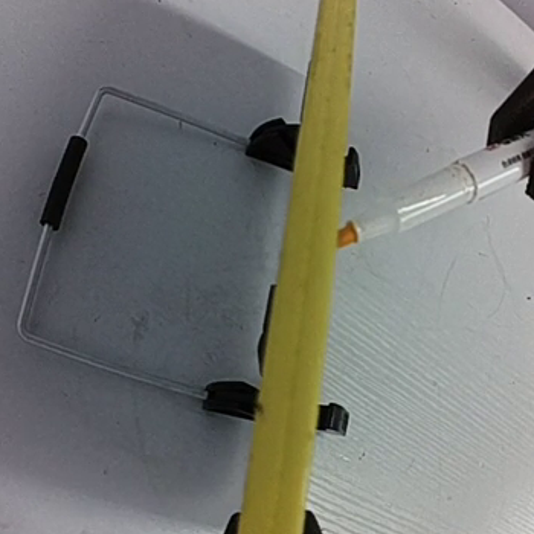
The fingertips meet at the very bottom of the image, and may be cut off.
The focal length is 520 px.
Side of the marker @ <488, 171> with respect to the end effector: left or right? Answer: Confirmed: right.
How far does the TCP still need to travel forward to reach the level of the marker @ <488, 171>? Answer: 4 centimeters from the fingertips.
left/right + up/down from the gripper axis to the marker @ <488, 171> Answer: Shift 5 centimeters to the right and 6 centimeters up.
